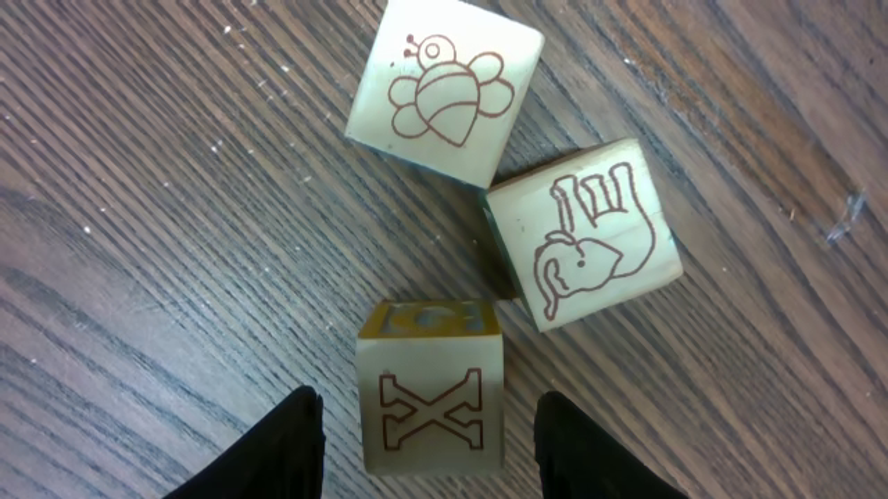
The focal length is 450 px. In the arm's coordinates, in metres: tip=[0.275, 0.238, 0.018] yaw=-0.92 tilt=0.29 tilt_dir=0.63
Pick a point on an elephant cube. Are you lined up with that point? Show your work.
Elephant cube: at (575, 214)
Going straight down, the gripper lands at: (438, 412)
Gap right in the picture ≈ 0.025 m
Gap up in the picture ≈ 0.043 m
Picture right, in the arm's axes = (cos(yaw), sin(yaw)) = (cos(-0.92), sin(-0.92)) = (0.606, -0.796)
Picture up, in the arm's axes = (-sin(yaw), cos(yaw)) = (0.796, 0.606)
Move = gap right × picture right + gap up × picture up = 0.025 × (0.606, -0.796) + 0.043 × (0.796, 0.606) = (0.049, 0.006) m
Target = tip + move = (0.275, 0.238) + (0.049, 0.006) = (0.324, 0.244) m
Distance to move = √(0.049² + 0.006²) = 0.049 m
Lined up (within 0.02 m)? 0.049 ≥ 0.02, so no
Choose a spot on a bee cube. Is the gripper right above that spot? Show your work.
Bee cube: at (454, 56)
Going straight down, the gripper lands at: (438, 412)
Gap right in the picture ≈ 0.002 m
Gap up in the picture ≈ 0.072 m
Picture right, in the arm's axes = (cos(yaw), sin(yaw)) = (cos(-0.92), sin(-0.92)) = (0.606, -0.796)
Picture up, in the arm's axes = (-sin(yaw), cos(yaw)) = (0.796, 0.606)
Move = gap right × picture right + gap up × picture up = 0.002 × (0.606, -0.796) + 0.072 × (0.796, 0.606) = (0.059, 0.042) m
Target = tip + move = (0.275, 0.238) + (0.059, 0.042) = (0.334, 0.280) m
Distance to move = √(0.059² + 0.042²) = 0.072 m
Lined up (within 0.02 m)? 0.072 ≥ 0.02, so no
